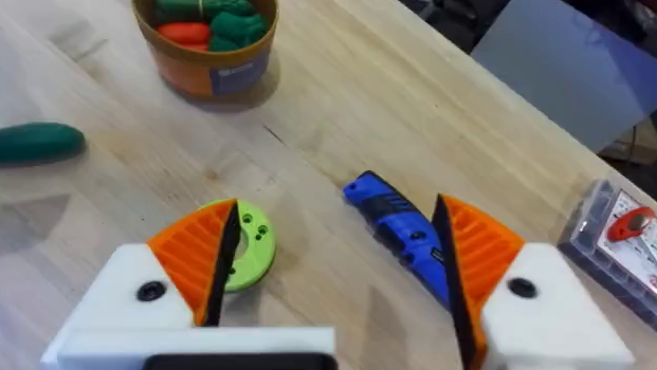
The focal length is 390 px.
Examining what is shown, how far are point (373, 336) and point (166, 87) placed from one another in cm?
35.4

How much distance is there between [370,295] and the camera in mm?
398

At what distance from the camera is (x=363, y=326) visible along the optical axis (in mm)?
384

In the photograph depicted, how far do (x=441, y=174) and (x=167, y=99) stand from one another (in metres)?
0.335

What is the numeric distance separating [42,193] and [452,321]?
42.4cm

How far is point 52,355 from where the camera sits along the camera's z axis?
95 millimetres

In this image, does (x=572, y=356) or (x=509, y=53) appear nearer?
(x=572, y=356)

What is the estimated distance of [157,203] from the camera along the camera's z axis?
0.388 m

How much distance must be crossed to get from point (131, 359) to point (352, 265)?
32.4 cm

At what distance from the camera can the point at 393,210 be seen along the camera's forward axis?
1.322 ft

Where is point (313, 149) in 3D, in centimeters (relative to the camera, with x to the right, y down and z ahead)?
(-1.7, -4.2, 45.3)

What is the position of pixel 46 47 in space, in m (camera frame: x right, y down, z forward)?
(-0.314, -0.154, 0.431)

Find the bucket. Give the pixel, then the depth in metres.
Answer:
(206,39), 0.405 metres

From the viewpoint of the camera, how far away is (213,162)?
41.9 centimetres

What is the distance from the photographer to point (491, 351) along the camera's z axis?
0.100 metres

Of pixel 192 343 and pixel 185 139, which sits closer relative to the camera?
pixel 192 343

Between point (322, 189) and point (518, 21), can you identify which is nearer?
point (322, 189)

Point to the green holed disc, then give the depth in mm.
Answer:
(249, 245), 373 mm

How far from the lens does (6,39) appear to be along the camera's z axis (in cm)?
42.4

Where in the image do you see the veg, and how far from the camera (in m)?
(32, 144), 0.357 m

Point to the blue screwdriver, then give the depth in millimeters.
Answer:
(402,225), 397 millimeters

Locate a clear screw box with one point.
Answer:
(624, 235)
